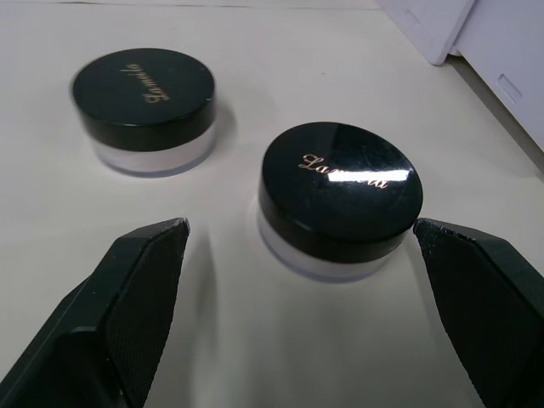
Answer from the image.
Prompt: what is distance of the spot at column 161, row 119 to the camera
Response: 115 millimetres.

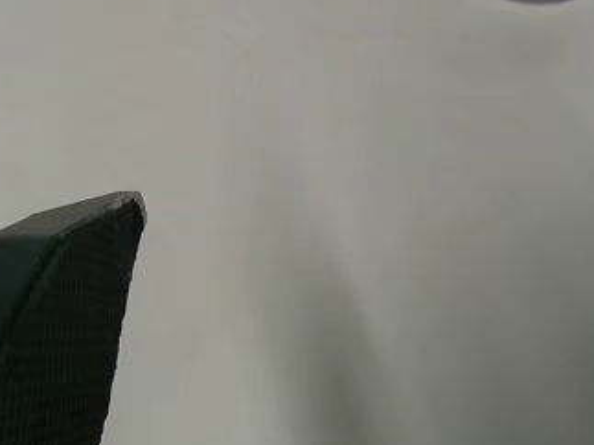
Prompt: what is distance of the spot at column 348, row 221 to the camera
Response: 198 millimetres.

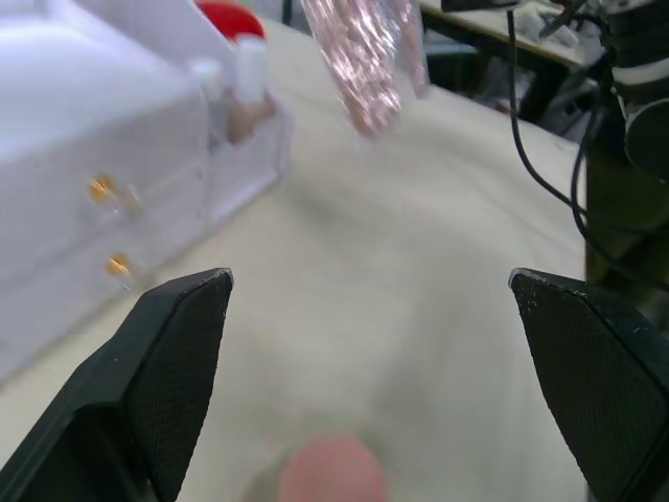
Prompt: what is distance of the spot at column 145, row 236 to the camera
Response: 241 millimetres.

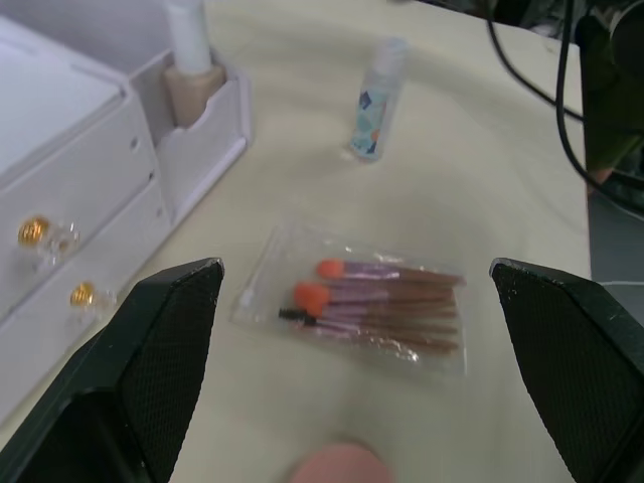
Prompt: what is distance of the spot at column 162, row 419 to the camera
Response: 66 millimetres.

